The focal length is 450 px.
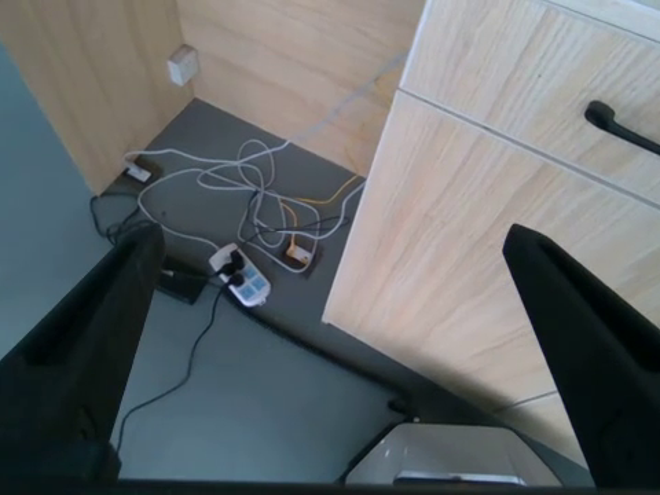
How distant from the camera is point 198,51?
46.35 inches

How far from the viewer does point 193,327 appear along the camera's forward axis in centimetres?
104.7

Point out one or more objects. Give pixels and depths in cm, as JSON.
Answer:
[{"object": "drawers", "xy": [512, 206], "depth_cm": 51.7}]

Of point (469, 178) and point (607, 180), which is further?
point (469, 178)

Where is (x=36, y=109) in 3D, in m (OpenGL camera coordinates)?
(-0.846, 0.398, -1.268)

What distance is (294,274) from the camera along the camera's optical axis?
3.732ft

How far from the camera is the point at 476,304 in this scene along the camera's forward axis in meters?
0.702

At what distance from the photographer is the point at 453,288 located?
69.8 cm

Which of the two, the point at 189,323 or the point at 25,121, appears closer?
the point at 189,323

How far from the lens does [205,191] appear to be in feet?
3.927

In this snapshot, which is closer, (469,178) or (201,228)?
(469,178)

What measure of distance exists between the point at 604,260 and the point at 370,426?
655mm

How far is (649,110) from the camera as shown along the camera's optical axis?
0.373 meters

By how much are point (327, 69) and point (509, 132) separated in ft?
2.244

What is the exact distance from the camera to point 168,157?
1224 mm

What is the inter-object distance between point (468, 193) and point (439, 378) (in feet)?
1.926

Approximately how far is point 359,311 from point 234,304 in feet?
1.100

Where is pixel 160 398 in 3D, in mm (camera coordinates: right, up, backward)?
(-371, -329, -971)
